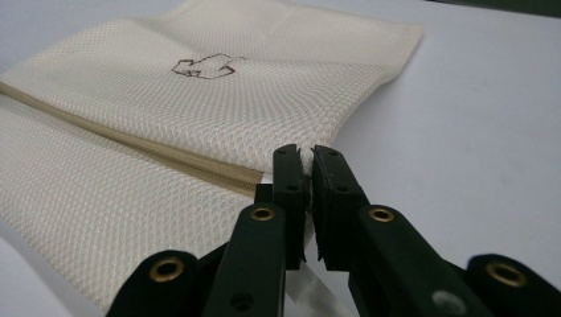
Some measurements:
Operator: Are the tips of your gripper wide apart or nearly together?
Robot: Nearly together
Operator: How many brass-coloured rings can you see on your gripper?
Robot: Four
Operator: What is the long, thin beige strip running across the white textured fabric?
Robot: A zipper
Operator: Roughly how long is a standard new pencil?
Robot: A standard new pencil is about 19 centimetres long.
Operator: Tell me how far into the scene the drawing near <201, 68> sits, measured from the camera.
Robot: around 258 mm
